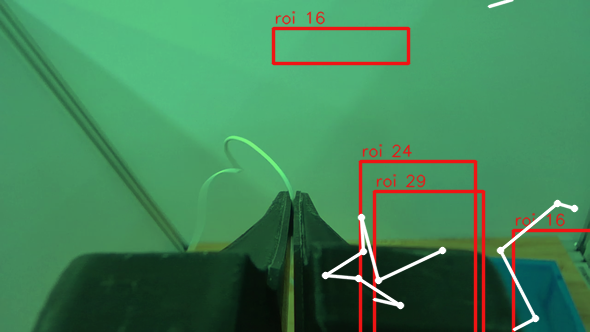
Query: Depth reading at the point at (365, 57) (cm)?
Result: 56.4 centimetres
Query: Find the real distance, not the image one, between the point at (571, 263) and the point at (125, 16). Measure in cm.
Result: 111.8 centimetres
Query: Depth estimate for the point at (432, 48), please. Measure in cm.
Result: 52.9 centimetres
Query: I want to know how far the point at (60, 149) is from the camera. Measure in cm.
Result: 76.8 centimetres
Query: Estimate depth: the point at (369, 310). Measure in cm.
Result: 3.0 centimetres
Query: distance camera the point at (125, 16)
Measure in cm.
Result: 62.1 centimetres
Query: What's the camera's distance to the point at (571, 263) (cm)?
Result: 66.2 centimetres
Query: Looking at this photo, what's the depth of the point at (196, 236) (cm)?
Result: 108.1 centimetres
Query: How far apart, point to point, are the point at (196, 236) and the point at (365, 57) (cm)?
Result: 84.9 centimetres
